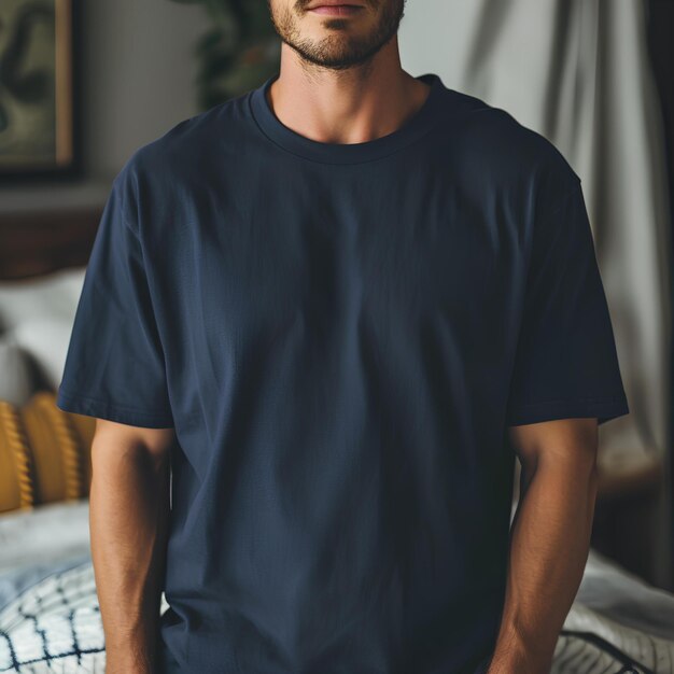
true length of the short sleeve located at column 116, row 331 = 25 cm
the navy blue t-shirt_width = 54 cm
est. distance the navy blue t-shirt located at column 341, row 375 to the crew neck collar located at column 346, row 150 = 22 cm
